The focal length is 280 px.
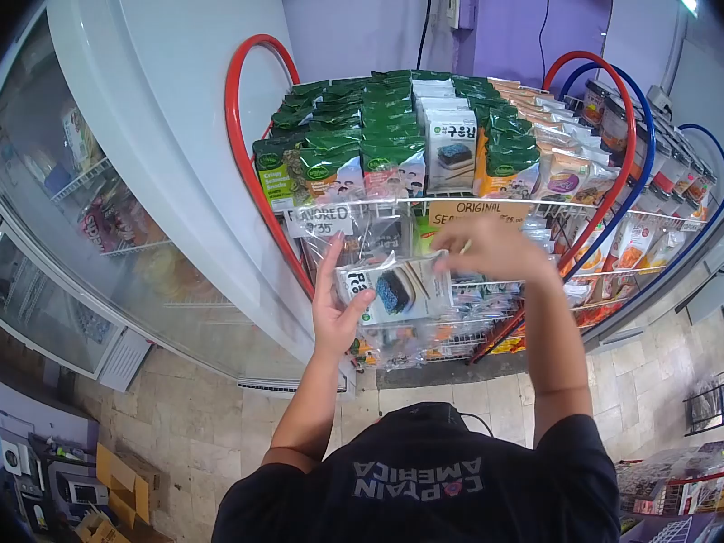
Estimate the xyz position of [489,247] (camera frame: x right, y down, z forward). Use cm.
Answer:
(12.6, -2.4, 25.6)

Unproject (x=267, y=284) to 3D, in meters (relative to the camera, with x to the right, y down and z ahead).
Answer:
(-0.159, 0.021, 0.448)

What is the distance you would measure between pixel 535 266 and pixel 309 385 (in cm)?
32.8

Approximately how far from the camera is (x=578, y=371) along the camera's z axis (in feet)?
0.891

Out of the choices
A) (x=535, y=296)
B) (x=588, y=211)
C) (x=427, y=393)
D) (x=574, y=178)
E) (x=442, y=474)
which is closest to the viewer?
(x=442, y=474)

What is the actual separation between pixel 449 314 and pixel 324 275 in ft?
2.146

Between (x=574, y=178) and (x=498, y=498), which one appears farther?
(x=574, y=178)

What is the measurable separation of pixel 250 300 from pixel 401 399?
1254mm

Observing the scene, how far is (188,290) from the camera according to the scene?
678 millimetres

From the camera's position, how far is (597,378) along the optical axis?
48.66 inches

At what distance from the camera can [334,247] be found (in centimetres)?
34.6

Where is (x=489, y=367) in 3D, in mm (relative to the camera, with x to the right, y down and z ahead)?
(712, 536, 1377)

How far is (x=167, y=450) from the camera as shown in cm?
125.9

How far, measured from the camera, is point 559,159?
0.315 m

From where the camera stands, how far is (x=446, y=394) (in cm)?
134.6

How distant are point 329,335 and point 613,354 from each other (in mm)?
2123

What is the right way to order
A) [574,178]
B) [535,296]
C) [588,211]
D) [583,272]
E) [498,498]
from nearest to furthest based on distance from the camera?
[498,498], [535,296], [574,178], [588,211], [583,272]

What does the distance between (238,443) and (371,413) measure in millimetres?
809

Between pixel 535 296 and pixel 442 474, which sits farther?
pixel 535 296

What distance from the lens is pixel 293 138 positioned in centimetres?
38.2

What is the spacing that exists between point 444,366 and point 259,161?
141.3 centimetres

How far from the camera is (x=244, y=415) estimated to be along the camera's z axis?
4.480ft
